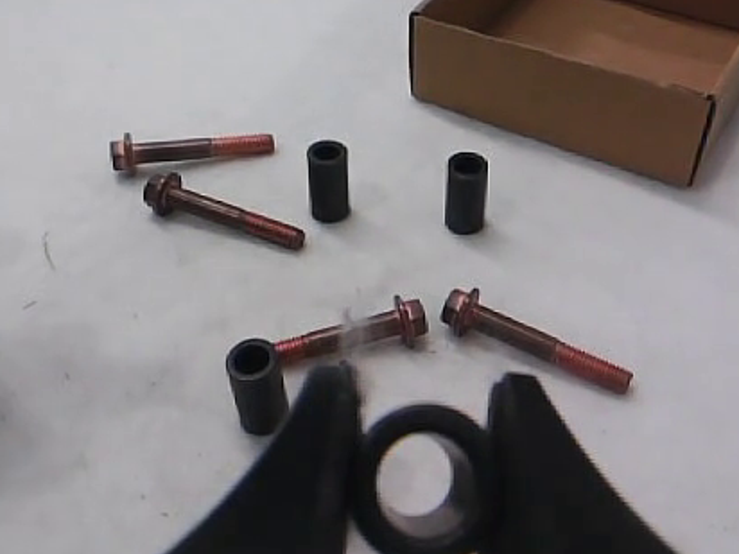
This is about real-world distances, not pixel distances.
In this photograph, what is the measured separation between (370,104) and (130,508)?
226 millimetres

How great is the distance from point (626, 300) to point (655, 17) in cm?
22.1

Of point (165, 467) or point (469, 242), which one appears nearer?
point (165, 467)

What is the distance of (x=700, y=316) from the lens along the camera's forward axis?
334 millimetres

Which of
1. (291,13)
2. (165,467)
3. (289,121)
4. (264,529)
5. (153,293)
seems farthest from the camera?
(291,13)

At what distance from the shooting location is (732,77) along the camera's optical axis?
37.4cm

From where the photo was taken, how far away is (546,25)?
477 mm

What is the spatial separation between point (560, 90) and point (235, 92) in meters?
0.165

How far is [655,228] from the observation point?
36.6cm

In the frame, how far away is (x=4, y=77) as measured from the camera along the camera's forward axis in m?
0.454

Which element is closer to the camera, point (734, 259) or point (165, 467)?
point (165, 467)

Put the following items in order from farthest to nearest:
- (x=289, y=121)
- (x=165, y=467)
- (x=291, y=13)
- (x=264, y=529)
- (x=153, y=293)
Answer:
(x=291, y=13)
(x=289, y=121)
(x=153, y=293)
(x=165, y=467)
(x=264, y=529)

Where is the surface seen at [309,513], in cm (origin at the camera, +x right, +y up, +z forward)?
(-0.6, -2.2, 8.4)

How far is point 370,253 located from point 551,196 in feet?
0.286

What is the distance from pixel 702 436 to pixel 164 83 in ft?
1.009

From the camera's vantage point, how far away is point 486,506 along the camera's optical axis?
0.105 meters

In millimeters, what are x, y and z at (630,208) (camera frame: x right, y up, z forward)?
(115, 30, 375)

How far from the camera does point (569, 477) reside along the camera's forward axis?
9.1cm

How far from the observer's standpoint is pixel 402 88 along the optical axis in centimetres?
44.0

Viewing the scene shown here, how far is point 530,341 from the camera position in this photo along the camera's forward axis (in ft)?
1.055

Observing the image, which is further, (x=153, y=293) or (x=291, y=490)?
(x=153, y=293)

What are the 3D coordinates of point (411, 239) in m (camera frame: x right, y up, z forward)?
(0.018, 0.016, 0.366)

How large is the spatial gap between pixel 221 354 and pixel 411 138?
0.147 m
